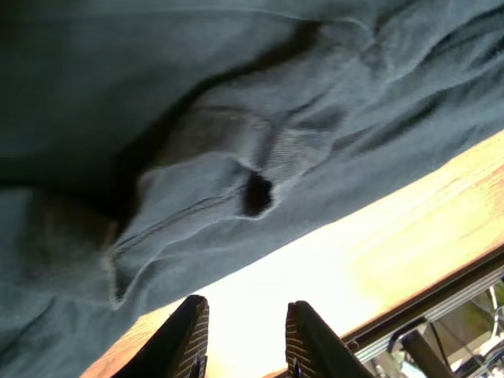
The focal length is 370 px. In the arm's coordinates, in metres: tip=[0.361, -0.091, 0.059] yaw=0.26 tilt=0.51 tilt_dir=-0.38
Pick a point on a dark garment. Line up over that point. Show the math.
Dark garment: pixel (144, 125)
Where the gripper would land: (184, 179)
Error right in the image ≈ -0.010 m
Error up in the image ≈ 0.029 m
Image right, in the arm's axes = (cos(yaw), sin(yaw)) = (cos(0.26), sin(0.26)) = (0.966, 0.257)
Image up, in the arm's axes = (-sin(yaw), cos(yaw)) = (-0.257, 0.966)
Move = error right * image right + error up * image up = -0.010 * (0.966, 0.257) + 0.029 * (-0.257, 0.966) = (-0.017, 0.025) m
Target = tip + move = (0.361, -0.091) + (-0.017, 0.025) = (0.344, -0.066) m
Length of the move = sqrt((-0.017)^2 + 0.025^2) = 0.030 m
Already lined up (within 0.02 m)? 0.030 >= 0.02, so no
